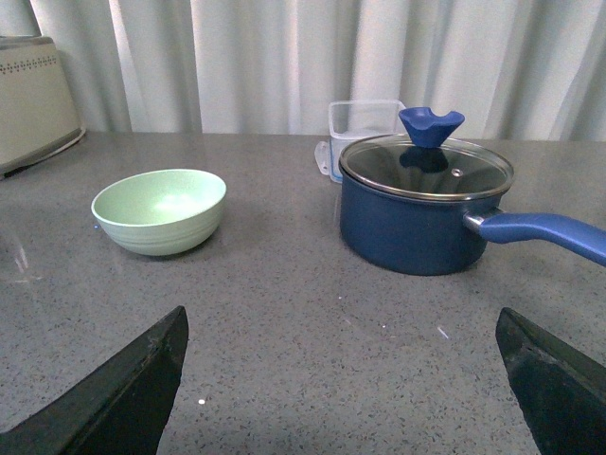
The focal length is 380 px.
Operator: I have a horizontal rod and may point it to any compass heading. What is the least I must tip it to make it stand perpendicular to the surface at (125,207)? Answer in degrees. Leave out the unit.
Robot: 27
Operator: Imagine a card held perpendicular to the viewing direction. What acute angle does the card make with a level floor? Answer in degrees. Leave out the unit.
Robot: 60
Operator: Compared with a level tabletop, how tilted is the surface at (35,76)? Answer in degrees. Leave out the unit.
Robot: 89
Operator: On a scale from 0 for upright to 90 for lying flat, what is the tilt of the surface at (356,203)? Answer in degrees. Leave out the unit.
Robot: 3
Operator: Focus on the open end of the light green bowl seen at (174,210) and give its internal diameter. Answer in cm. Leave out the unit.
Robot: 13
